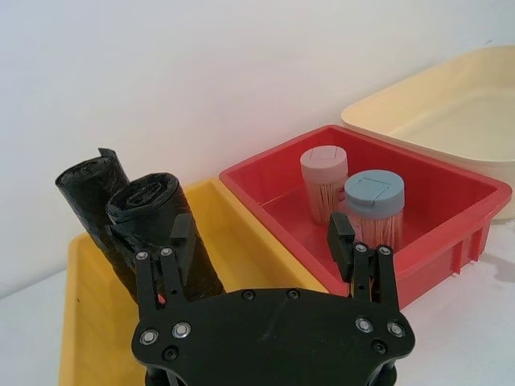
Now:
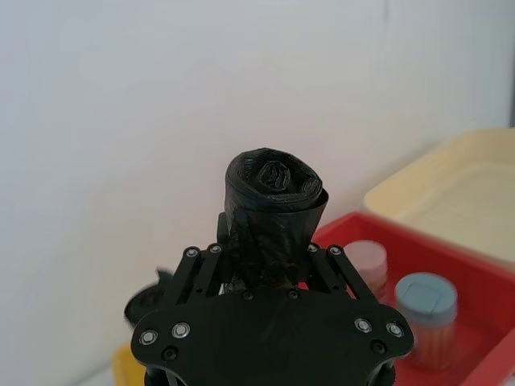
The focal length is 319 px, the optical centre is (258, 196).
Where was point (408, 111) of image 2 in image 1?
[408, 24]
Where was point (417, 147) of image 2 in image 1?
[416, 68]
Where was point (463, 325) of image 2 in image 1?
[420, 230]
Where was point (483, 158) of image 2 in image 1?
[488, 81]
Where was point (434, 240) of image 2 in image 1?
[402, 145]
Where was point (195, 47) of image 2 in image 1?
out of view
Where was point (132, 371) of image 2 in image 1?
[90, 257]
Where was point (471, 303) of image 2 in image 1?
[431, 209]
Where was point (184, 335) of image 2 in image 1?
on the gripper
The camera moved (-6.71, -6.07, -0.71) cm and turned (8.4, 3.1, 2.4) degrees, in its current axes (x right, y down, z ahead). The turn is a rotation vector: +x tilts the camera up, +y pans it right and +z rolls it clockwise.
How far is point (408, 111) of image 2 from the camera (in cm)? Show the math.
Same point in image 1: (408, 24)
Lens distortion: small
Corrected for the turn = (408, 24) rotated by (-8.4, -3.1, -2.4) degrees = (373, 78)
Parallax in x = 373 − 408 = -35 px
Pixels from centre = 373 − 258 = 115 px
Depth = (focal length × move right − pixels from centre × move ahead) / parallax = (319 × (-6.71) − 115 × (-0.71)) / (-35) = (-2140.49 − (-81.65)) / (-35) = -2058.84 / (-35) = 58.8 cm
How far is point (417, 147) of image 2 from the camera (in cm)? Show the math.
Same point in image 1: (416, 68)
Lens distortion: small
Corrected for the turn = (416, 68) rotated by (-8.4, -3.1, -2.4) degrees = (384, 116)
Parallax in x = 384 − 417 = -33 px
Pixels from centre = 384 − 258 = 126 px
Depth = (focal length × move right − pixels from centre × move ahead) / parallax = (319 × (-6.71) − 126 × (-0.71)) / (-33) = (-2140.49 − (-89.46)) / (-33) = -2051.03 / (-33) = 62.2 cm
